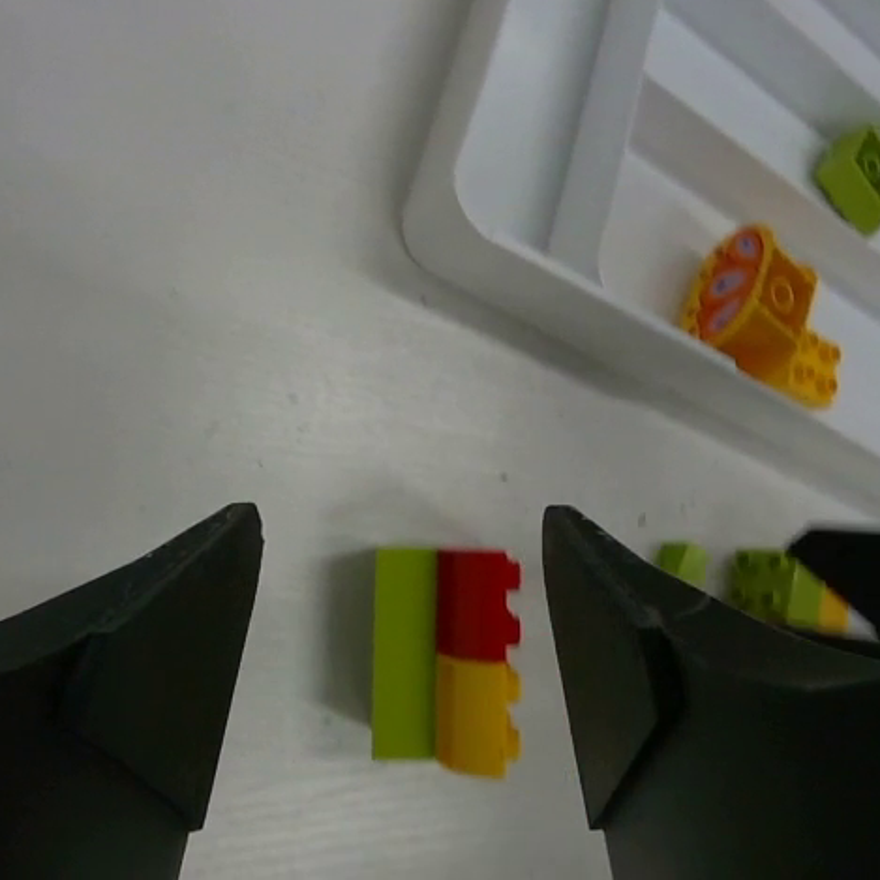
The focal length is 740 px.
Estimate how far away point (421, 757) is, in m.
0.211
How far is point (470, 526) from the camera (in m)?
0.272
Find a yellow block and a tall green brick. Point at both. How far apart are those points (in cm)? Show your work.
Yellow block: at (475, 691), depth: about 20.7 cm
Tall green brick: at (408, 571), depth: about 22.1 cm
Difference in the image plane: about 3.7 cm
Depth difference = 22.1 - 20.7 = 1.4 cm
Distance = sqrt(difference in the image plane^2 + depth difference^2) = sqrt(3.7^2 + 1.4^2) = 4.0 cm
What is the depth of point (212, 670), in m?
0.119
